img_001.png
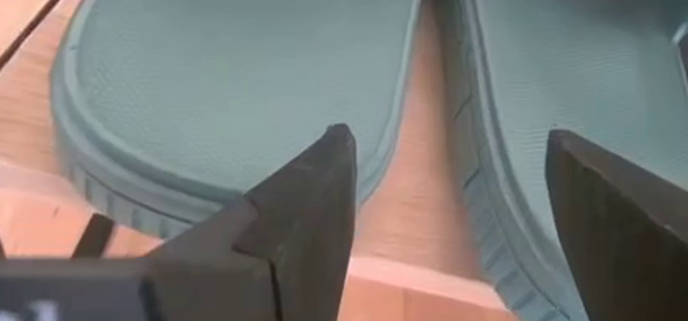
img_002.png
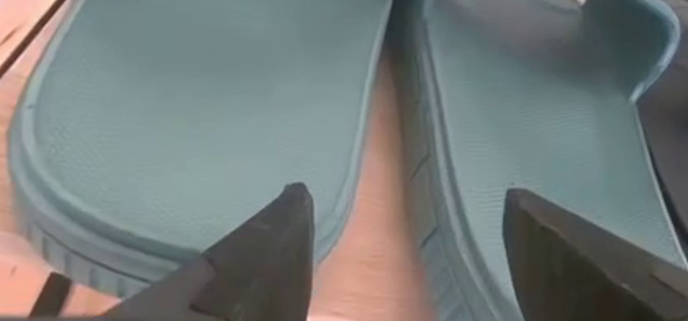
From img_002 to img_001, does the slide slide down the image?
no
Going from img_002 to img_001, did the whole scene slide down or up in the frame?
up
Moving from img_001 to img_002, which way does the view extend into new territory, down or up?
up
